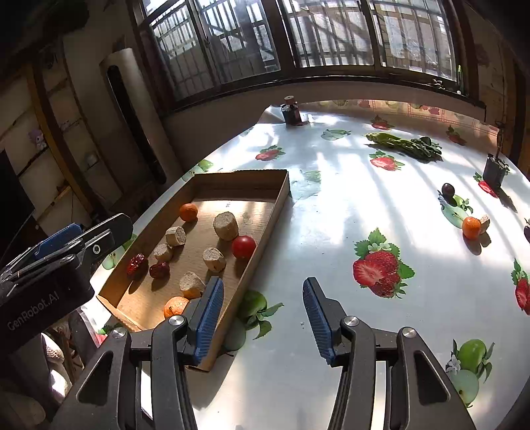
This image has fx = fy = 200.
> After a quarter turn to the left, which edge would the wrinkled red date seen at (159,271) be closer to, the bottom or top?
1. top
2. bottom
2
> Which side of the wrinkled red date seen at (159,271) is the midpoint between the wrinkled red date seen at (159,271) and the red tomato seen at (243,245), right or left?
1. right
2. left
1
